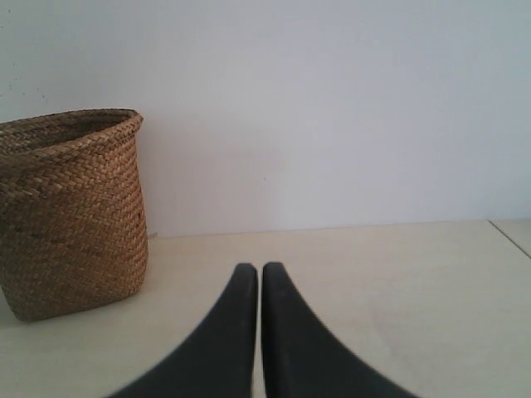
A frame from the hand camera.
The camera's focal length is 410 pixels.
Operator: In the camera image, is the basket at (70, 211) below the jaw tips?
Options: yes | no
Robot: no
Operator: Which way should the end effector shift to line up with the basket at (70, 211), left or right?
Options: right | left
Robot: left
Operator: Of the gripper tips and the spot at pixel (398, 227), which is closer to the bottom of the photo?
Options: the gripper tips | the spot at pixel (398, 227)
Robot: the gripper tips
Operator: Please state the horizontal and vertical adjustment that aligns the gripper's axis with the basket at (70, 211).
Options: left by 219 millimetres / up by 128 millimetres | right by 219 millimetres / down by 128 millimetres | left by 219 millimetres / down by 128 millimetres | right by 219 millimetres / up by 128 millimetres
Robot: left by 219 millimetres / down by 128 millimetres
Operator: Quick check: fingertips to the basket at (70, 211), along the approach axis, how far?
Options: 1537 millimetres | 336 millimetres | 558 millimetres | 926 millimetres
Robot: 336 millimetres
